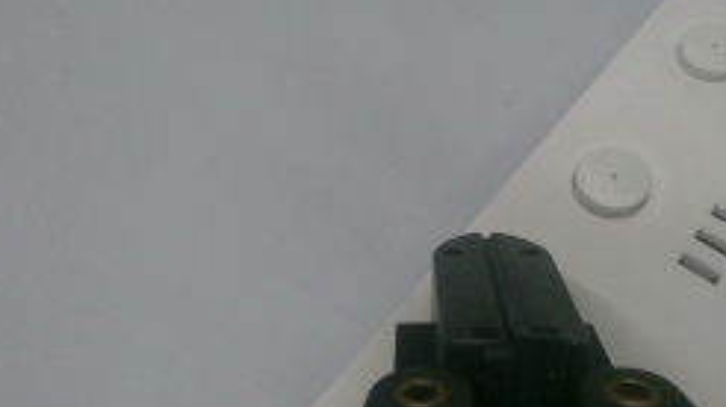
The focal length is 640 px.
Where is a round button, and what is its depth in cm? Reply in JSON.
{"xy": [612, 184], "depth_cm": 12.2}
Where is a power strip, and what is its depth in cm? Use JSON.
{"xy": [721, 193], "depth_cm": 12.2}
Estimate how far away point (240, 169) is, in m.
0.167
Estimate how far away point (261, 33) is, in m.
0.190
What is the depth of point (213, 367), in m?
0.142
